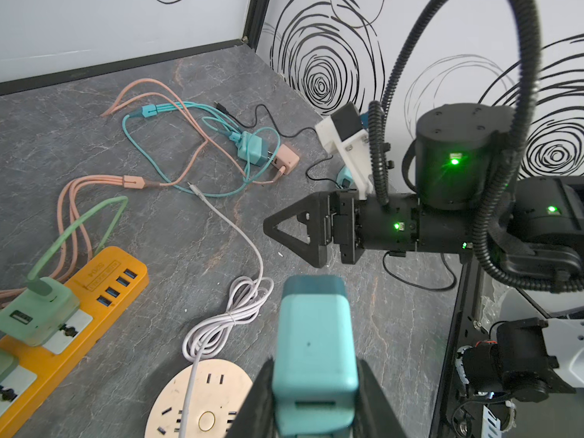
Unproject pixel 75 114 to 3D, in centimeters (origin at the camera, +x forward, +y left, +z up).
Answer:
(38.6, 29.4, 13.3)

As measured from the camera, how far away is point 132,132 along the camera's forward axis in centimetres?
40.5

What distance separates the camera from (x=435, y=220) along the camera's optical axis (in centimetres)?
21.9

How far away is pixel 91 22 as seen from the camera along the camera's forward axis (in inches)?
16.67

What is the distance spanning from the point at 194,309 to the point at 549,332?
17.75 inches

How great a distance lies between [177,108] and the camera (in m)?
0.448

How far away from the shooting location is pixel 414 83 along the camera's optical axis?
20.50 inches

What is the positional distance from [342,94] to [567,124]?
17.15 inches

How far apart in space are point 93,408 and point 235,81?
52.9cm

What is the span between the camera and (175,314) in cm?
31.0

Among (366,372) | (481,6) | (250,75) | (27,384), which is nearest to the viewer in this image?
(366,372)

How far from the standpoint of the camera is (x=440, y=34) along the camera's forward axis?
456 millimetres

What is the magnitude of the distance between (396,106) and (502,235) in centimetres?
45.9

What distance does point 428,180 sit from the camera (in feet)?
0.628

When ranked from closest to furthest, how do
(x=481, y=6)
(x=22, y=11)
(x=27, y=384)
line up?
(x=27, y=384) < (x=22, y=11) < (x=481, y=6)

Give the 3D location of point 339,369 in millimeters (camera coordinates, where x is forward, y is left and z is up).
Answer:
(75, -14, -42)

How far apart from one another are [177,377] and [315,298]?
23.2cm

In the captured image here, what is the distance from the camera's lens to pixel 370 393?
0.070 meters

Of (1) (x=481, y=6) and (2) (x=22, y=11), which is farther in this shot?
(1) (x=481, y=6)

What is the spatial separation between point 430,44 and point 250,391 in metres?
0.601

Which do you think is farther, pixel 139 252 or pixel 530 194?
pixel 139 252

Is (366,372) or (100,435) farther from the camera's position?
(100,435)

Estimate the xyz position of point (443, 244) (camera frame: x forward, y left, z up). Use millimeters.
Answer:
(222, -139, -22)
